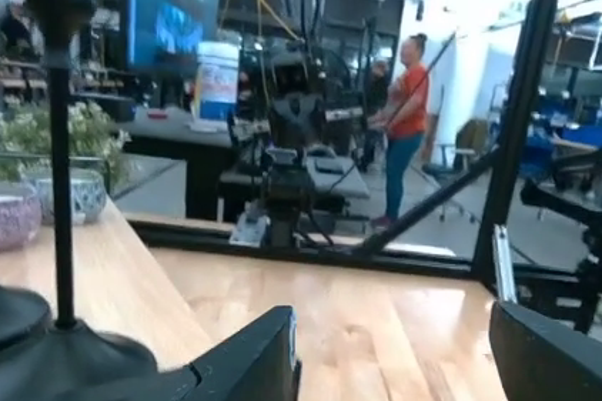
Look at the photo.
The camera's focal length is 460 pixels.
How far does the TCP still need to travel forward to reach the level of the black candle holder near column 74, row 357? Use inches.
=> Something like 2.0 inches.
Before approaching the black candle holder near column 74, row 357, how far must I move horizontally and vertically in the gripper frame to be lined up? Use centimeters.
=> It's 11.3 centimeters to the left and 4.6 centimeters down in the gripper's frame.
